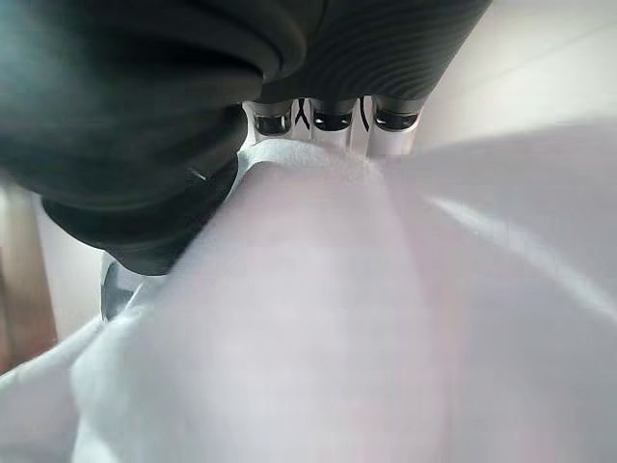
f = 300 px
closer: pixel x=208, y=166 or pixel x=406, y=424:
pixel x=208, y=166
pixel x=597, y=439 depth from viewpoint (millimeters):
109
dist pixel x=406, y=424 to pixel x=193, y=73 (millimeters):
135
